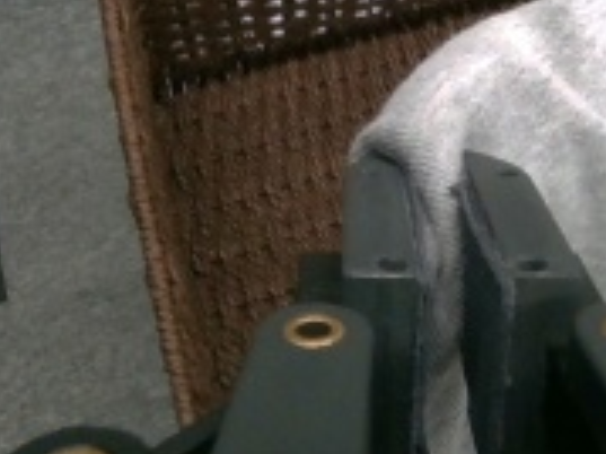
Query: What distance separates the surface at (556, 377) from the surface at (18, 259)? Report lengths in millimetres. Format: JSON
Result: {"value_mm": 1024}
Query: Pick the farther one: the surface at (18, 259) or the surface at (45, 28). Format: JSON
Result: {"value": "surface at (45, 28)"}
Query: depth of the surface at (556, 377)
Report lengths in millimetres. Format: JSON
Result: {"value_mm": 76}
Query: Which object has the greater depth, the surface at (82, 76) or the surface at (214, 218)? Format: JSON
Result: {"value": "surface at (82, 76)"}
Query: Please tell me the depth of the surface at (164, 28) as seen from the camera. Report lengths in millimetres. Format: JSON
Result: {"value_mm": 358}
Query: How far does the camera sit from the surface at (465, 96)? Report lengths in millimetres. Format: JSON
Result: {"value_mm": 116}
